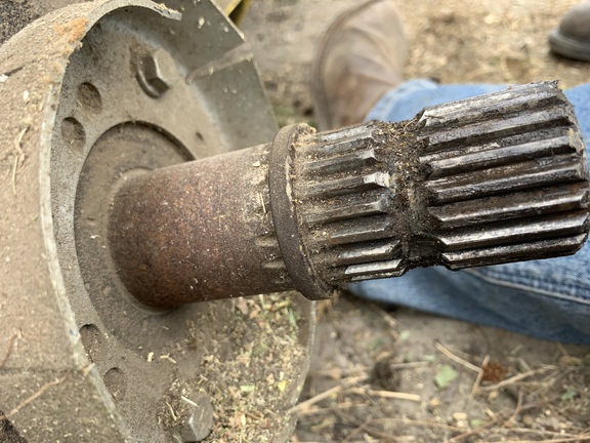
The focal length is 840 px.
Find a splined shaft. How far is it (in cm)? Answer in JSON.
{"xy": [369, 201], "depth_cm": 20.9}
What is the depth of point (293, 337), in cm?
26.8
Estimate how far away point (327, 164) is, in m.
0.22
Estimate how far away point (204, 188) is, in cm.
22.8
